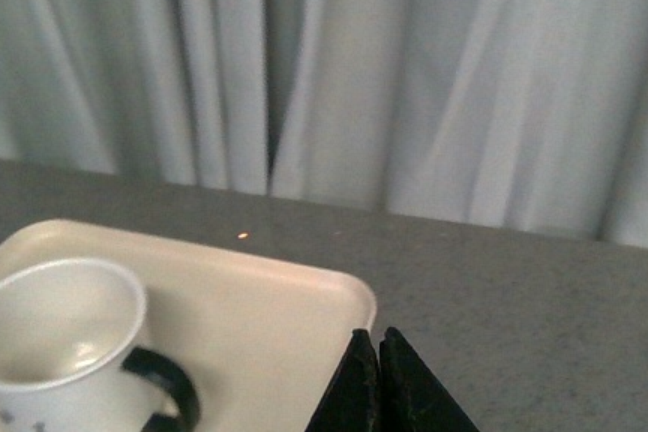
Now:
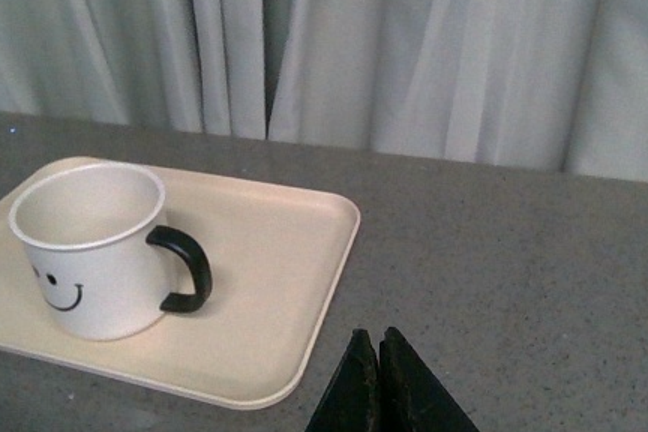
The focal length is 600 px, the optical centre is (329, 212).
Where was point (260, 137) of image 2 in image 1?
[261, 191]
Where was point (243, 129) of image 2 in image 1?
[243, 182]
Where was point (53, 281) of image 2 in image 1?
[10, 419]
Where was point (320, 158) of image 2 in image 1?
[327, 219]
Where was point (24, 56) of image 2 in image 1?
[0, 98]
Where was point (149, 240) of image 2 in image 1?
[124, 368]
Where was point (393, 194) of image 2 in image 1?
[411, 268]
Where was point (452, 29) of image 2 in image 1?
[482, 86]
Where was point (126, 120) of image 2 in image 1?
[112, 168]
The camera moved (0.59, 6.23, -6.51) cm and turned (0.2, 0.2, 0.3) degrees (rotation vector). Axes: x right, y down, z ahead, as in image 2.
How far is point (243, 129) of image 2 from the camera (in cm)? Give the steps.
Match in image 1: (243, 182)
Lens distortion: small
Corrected for the turn = (243, 182) rotated by (-0.2, -0.2, -0.3) degrees = (241, 185)
Disparity in y = 185 - 129 = 56 px
Pixels from centre = 185 - 212 = -27 px
Depth = (focal length * move down - pixels from centre * move ahead) / disparity = (600 * 6.23 - (-27) * (-6.51)) / 56 = (3738 - 175.77) / 56 = 3562.23 / 56 = 63.6 cm
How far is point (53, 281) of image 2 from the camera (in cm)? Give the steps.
Match in image 1: (10, 419)
Lens distortion: small
Corrected for the turn = (10, 419) rotated by (-0.2, -0.2, -0.3) degrees = (8, 423)
Disparity in y = 423 - 281 = 142 px
Pixels from centre = 423 - 212 = 211 px
Depth = (focal length * move down - pixels from centre * move ahead) / disparity = (600 * 6.23 - 211 * (-6.51)) / 142 = (3738 - (-1373.61)) / 142 = 5111.61 / 142 = 36.0 cm
